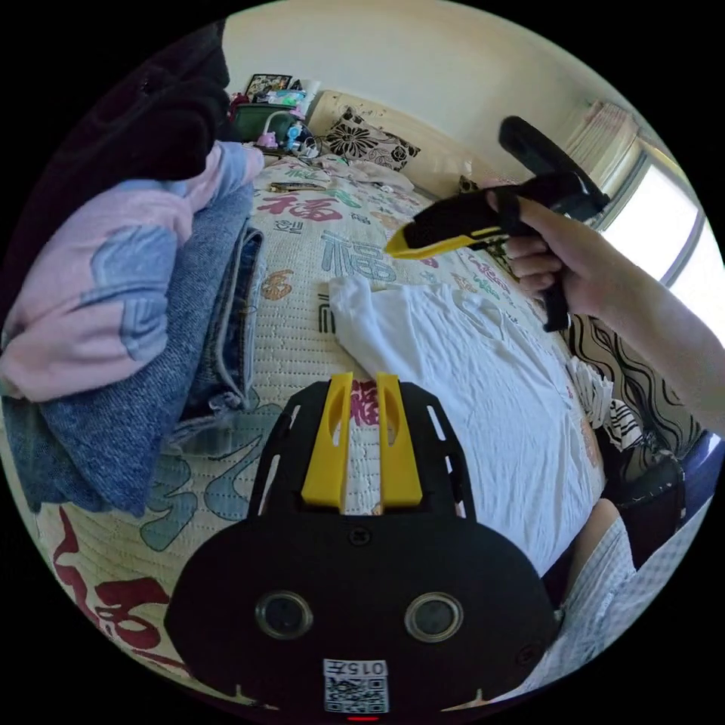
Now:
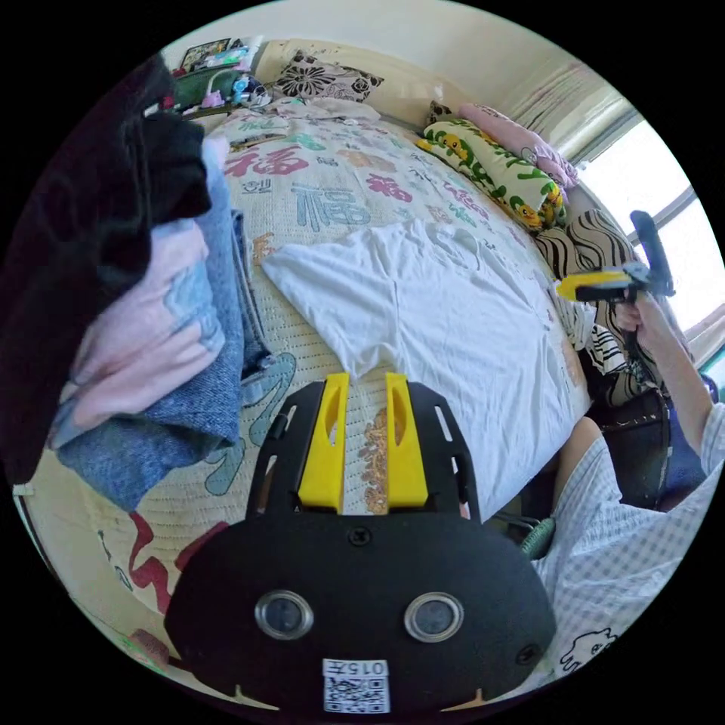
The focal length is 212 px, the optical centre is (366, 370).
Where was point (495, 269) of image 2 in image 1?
[518, 342]
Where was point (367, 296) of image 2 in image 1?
[385, 354]
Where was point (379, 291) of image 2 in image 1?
[400, 352]
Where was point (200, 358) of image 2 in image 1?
[115, 361]
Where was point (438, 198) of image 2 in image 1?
[463, 269]
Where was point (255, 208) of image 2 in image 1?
[281, 244]
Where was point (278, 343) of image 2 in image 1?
[268, 390]
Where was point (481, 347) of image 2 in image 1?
[506, 426]
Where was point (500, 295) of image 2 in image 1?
[524, 370]
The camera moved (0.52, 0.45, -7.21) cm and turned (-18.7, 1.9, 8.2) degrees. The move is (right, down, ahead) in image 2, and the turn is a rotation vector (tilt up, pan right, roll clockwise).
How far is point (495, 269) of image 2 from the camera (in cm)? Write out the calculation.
Same point in image 1: (518, 342)
Lens distortion: too large to triangulate
Depth by eye ≈ 60.7 cm
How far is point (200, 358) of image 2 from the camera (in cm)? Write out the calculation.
Same point in image 1: (115, 361)
Lens distortion: too large to triangulate
Depth by eye ≈ 11.5 cm
